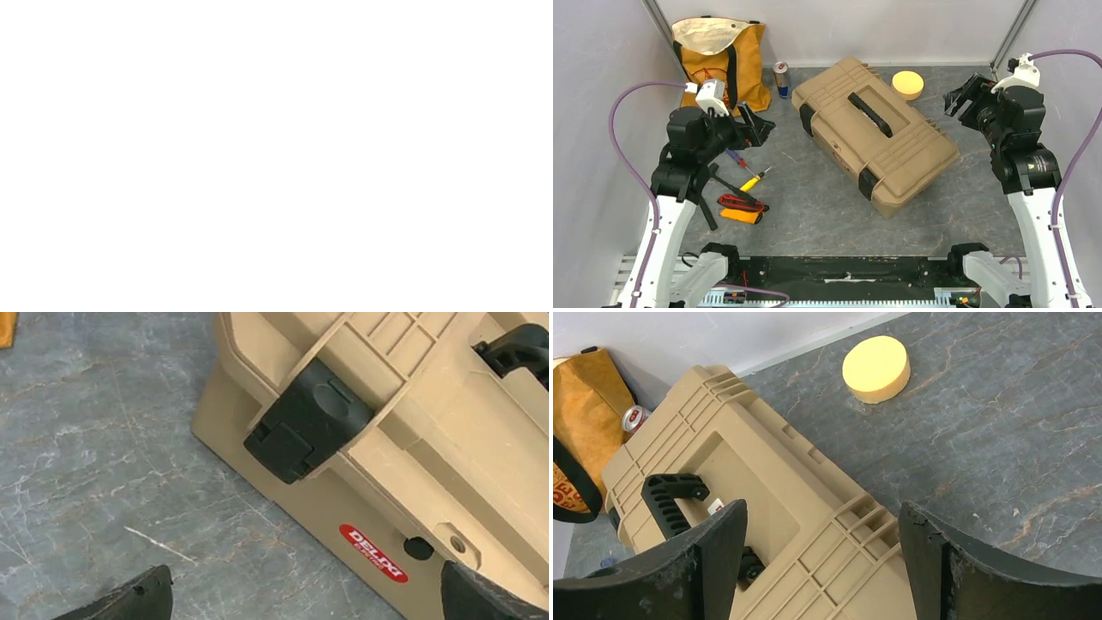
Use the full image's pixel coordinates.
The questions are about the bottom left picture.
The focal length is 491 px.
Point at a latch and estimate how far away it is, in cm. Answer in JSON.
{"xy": [307, 429], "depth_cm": 31.4}
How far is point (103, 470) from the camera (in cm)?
41.5
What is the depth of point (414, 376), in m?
0.301
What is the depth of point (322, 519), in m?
0.446
